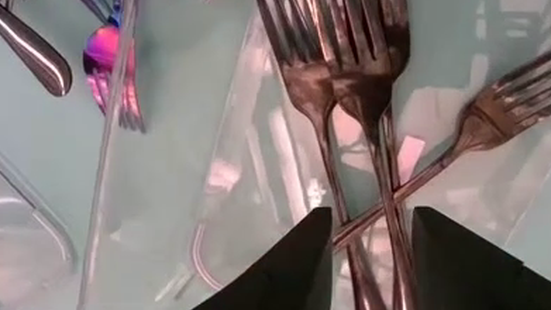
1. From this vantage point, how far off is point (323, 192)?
0.225 m
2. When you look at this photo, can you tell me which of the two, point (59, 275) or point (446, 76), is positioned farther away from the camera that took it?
point (59, 275)
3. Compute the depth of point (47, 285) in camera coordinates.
0.300 m
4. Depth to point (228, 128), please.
0.225 m
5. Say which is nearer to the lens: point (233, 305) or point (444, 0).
point (233, 305)
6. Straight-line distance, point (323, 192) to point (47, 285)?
0.191 m
